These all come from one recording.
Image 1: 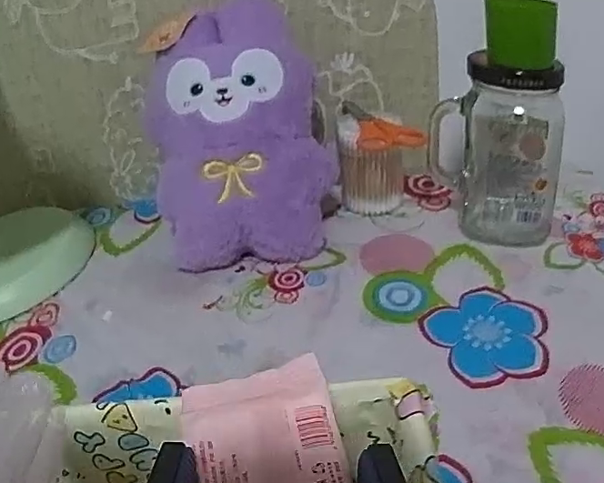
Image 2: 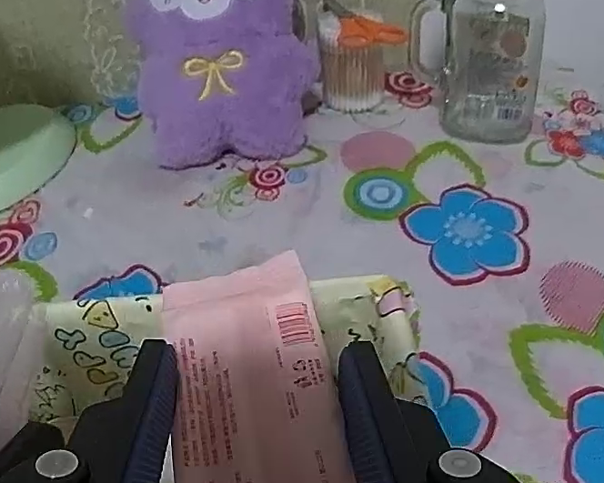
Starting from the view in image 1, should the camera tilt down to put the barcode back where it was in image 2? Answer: yes
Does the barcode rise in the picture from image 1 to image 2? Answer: yes
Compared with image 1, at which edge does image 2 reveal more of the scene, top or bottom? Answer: bottom
